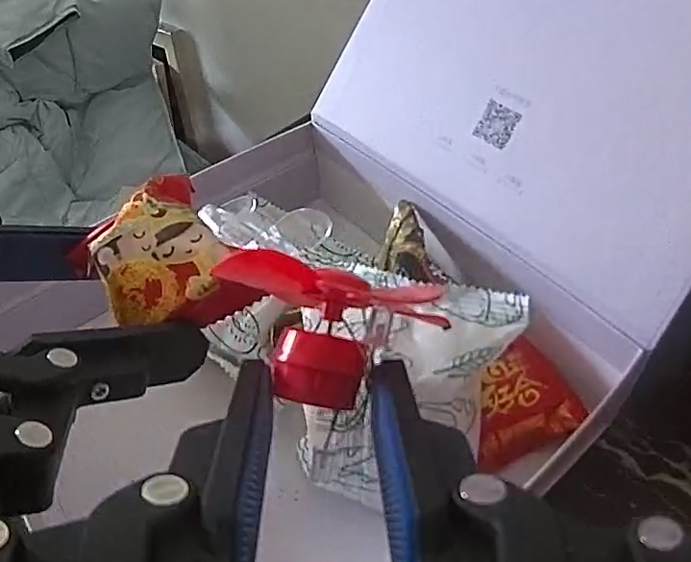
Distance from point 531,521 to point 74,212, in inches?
30.3 in
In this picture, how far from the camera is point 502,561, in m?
0.066 m
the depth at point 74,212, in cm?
72.6 cm
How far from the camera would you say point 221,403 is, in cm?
27.0 cm
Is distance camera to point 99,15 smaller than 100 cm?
Yes
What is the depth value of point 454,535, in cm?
7.4 cm
